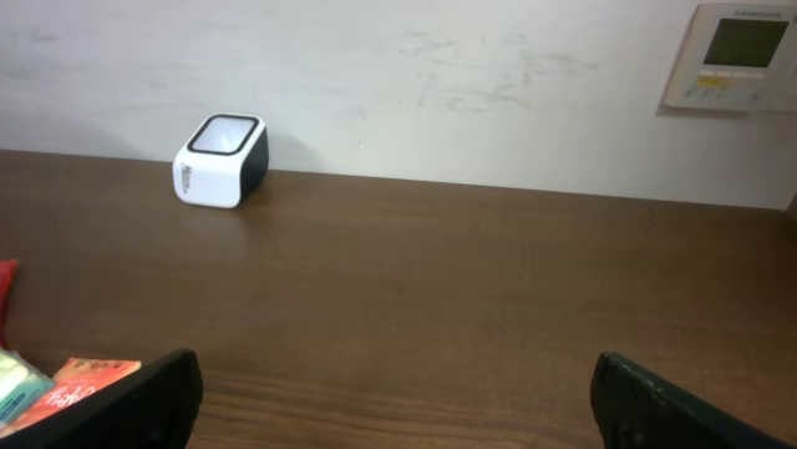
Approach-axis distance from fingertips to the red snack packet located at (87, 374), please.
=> Approximately 0.120 metres.
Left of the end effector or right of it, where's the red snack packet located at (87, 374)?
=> Left, judging by the image.
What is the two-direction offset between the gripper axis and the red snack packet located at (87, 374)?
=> Go 0.198 metres to the left and 0.124 metres down.
